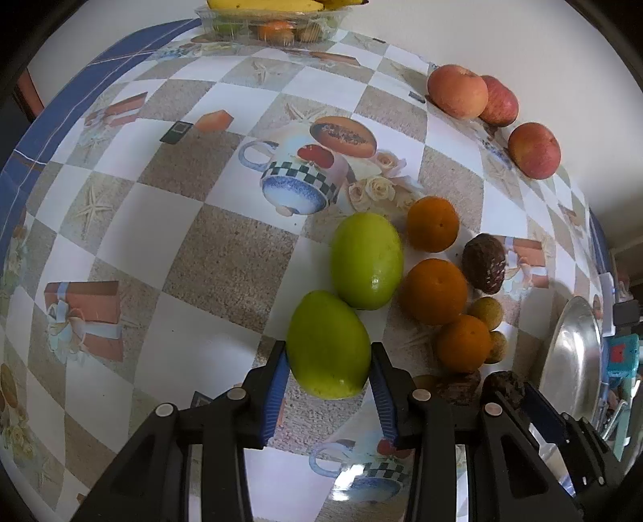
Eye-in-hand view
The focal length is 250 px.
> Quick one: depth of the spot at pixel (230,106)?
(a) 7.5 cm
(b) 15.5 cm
b
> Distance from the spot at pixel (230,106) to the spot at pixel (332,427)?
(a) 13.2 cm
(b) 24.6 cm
b
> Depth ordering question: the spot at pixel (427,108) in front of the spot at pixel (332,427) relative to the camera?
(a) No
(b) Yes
a
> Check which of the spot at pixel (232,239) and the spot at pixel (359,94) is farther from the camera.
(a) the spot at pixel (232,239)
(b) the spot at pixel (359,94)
b
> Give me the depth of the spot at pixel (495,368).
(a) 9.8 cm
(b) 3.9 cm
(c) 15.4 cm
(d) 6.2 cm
c
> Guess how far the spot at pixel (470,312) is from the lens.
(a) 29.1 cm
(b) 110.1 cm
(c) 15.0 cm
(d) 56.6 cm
c
